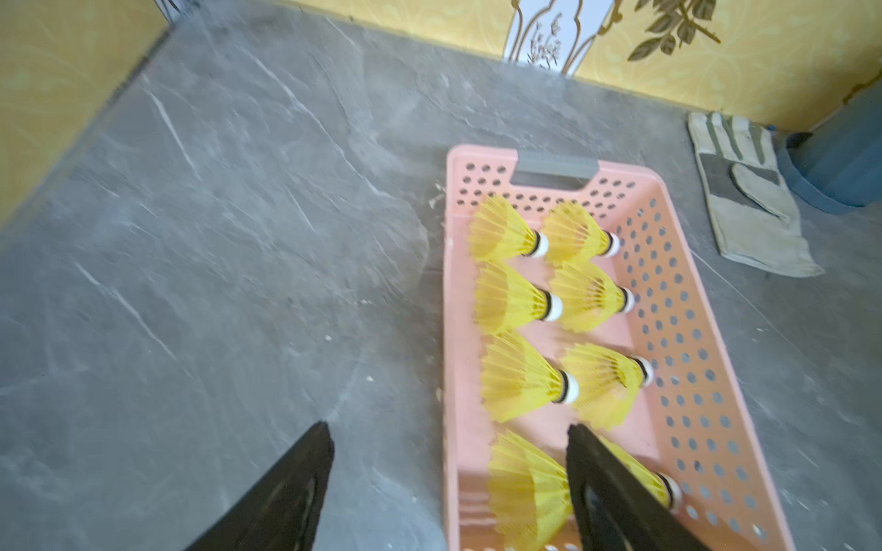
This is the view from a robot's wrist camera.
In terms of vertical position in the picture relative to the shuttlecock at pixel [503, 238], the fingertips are further down.
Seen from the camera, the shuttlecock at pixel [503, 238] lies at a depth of 0.280 m.
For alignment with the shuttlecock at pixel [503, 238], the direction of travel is right.
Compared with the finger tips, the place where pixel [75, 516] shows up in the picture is lower.
